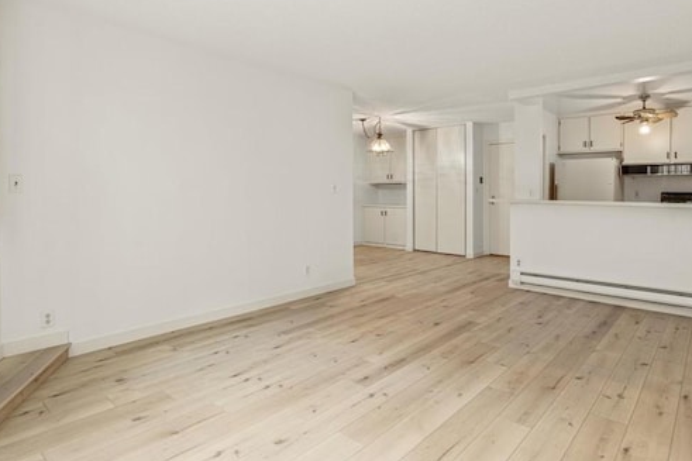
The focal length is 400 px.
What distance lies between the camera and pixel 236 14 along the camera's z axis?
286cm

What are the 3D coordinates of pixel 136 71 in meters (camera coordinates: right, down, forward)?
(-1.65, -1.27, 3.31)

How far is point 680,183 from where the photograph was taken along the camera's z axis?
5.46m

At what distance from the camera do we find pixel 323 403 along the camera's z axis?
2346mm

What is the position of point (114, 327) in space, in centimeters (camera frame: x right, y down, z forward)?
(-175, 73, 335)

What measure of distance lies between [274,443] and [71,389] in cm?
144

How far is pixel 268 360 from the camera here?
117 inches

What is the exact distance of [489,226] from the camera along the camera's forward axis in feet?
24.3

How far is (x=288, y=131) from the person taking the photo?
4343mm

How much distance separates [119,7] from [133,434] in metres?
2.68

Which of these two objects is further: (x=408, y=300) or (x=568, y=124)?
(x=568, y=124)

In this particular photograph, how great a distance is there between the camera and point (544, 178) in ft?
16.9

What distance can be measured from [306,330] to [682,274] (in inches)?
144

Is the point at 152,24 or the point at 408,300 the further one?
the point at 408,300

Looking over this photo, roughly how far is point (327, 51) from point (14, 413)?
3204 mm

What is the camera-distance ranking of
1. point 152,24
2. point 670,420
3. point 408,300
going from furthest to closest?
point 408,300, point 152,24, point 670,420

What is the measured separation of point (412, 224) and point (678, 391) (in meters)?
5.82

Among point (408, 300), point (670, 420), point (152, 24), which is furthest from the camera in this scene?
point (408, 300)

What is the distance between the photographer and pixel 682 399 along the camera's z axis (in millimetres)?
2190

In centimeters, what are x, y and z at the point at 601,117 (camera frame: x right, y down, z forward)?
(377, -166, 552)

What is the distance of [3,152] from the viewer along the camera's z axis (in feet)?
9.30

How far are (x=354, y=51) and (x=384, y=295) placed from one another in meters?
2.62

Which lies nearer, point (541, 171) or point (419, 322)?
point (419, 322)
